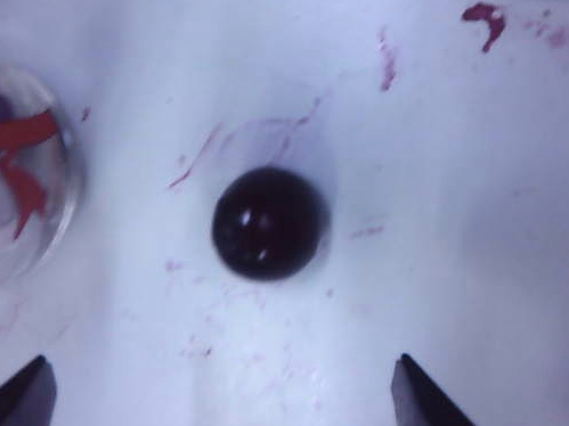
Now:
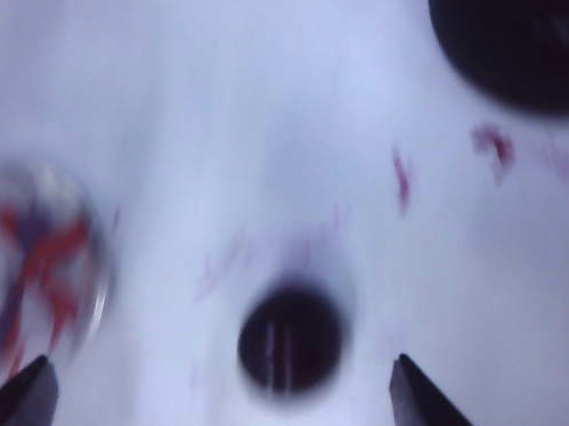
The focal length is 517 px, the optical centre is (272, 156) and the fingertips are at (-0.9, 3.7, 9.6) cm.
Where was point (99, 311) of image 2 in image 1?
[69, 214]
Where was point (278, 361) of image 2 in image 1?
[254, 242]
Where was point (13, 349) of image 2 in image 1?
out of view
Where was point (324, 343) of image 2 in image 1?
[303, 225]
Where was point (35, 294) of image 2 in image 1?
out of view
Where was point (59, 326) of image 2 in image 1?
[25, 221]
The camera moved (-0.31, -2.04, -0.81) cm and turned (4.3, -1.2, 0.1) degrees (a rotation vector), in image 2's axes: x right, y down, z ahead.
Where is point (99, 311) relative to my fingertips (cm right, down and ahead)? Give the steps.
In image 1: (69, 214)
Lens distortion: small
Corrected for the turn = (69, 214) rotated by (-4.3, 1.2, -0.1) degrees = (79, 253)
Parallax in y = 253 − 311 = -58 px
Pixels from centre = 253 − 156 = 97 px
Depth = (focal length × move down − pixels from centre × move ahead) / parallax = (517 × (-2.04) − 97 × (-0.81)) / (-58) = (-1054.68 − (-78.57)) / (-58) = -976.11 / (-58) = 16.8 cm
Right of the camera = (x − centre x) × depth / focal length = (99 − 272) × 16.8 / 517 = -5.6 cm
Down from the camera = (y − centre y) × depth / focal length = (311 − 156) × 16.8 / 517 = 5.0 cm
Offset = (right, down, depth) − fingertips = (-5.6, 5.0, 16.8) − (-0.9, 3.7, 9.6) = (-4.7, 1.3, 7.2) cm
Between the fingers? no
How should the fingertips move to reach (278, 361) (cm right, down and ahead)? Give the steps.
In image 1: (254, 242)
Lens distortion: small
Corrected for the turn = (254, 242) rotated by (-4.3, 1.2, -0.1) degrees = (265, 282)
Parallax in y = 282 − 361 = -79 px
Pixels from centre = 282 − 156 = 126 px
Depth = (focal length × move down − pixels from centre × move ahead) / parallax = (517 × (-2.04) − 126 × (-0.81)) / (-79) = (-1054.68 − (-102.06)) / (-79) = -952.62 / (-79) = 12.1 cm
Right of the camera = (x − centre x) × depth / focal length = (278 − 272) × 12.1 / 517 = 0.1 cm
Down from the camera = (y − centre y) × depth / focal length = (361 − 156) × 12.1 / 517 = 4.8 cm
Offset = (right, down, depth) − fingertips = (0.1, 4.8, 12.1) − (-0.9, 3.7, 9.6) = (1.0, 1.1, 2.5) cm
Between the fingers? no
